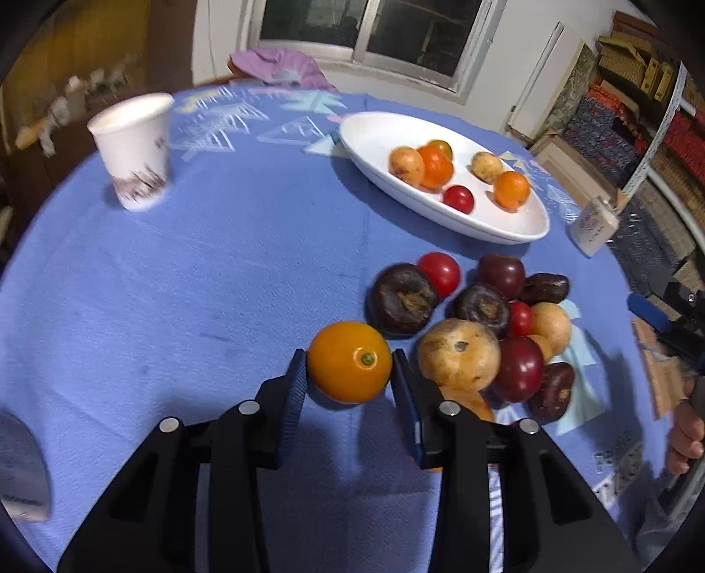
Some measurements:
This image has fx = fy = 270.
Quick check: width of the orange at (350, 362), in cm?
approx. 3.6cm
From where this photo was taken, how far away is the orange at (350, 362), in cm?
approx. 10.2cm
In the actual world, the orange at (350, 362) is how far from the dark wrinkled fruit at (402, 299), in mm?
approx. 57mm
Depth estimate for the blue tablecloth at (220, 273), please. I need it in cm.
approx. 15.4cm
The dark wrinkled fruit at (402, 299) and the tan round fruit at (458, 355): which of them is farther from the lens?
the dark wrinkled fruit
